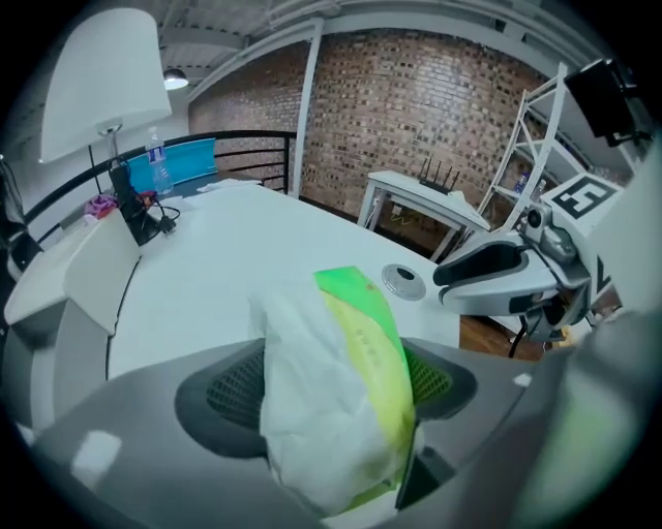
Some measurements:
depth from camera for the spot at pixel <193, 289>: 14.3 cm
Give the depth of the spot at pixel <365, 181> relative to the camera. 154.5 cm
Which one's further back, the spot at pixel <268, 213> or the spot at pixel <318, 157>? the spot at pixel <318, 157>
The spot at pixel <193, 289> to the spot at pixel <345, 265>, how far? 19.4 cm
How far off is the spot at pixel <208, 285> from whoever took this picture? 15.2 cm
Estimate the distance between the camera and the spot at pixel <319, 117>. 138.2 cm
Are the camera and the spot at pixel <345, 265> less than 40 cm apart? yep
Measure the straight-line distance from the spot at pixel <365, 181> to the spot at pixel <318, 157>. 66.3 cm
